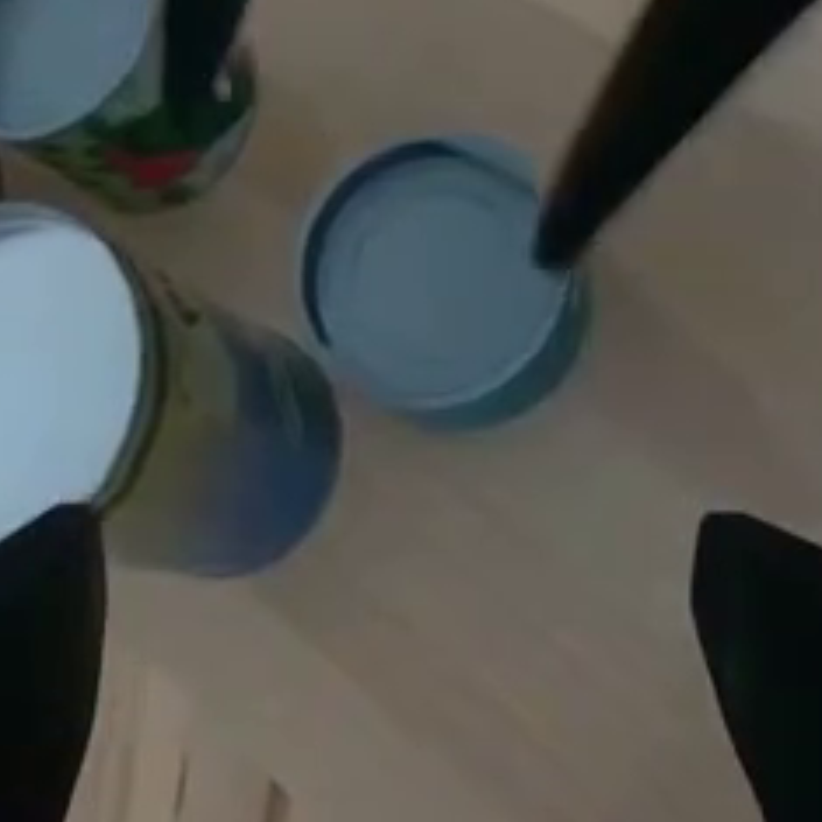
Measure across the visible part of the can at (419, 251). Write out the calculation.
Actual size ≈ 6.8 cm
Edges: (374, 158), (502, 422)
Size in pixels = sqrt((502 - 374)^2 + (422 - 158)^2) = 293 px
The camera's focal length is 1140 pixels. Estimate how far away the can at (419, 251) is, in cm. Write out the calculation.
Depth = focal length * actual size / size in pixels = 1140 * 6.8 / 293 = 26.5 cm
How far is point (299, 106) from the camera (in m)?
0.313
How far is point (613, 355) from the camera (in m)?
0.268
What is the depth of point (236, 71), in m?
0.309
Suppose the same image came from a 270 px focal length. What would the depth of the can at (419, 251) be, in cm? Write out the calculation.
Depth = focal length * actual size / size in pixels = 270 * 6.8 / 293 = 6.3 cm
